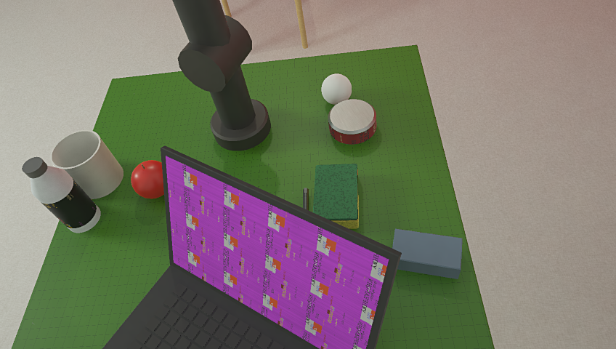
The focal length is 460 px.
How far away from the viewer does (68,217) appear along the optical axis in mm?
725

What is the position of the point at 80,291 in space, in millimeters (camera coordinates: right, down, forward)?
(-345, 179, 694)

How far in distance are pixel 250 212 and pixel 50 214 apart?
1.579 metres

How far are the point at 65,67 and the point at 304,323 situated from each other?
7.669 ft

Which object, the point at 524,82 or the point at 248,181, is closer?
the point at 248,181

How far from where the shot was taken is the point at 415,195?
0.722 meters

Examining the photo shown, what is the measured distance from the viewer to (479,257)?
4.809 ft

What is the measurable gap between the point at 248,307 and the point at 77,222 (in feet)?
1.083

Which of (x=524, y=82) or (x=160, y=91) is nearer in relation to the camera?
(x=160, y=91)

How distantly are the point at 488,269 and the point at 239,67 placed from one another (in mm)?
1085

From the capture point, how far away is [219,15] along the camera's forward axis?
65.1cm

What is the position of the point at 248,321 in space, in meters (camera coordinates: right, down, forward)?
(-0.082, 0.199, 0.621)

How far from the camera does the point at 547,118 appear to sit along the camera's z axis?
5.821 ft

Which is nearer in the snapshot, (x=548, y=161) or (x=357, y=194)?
(x=357, y=194)

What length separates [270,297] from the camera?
58.9 centimetres

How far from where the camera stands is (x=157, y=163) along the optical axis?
761 mm

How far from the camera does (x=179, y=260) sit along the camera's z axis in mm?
671
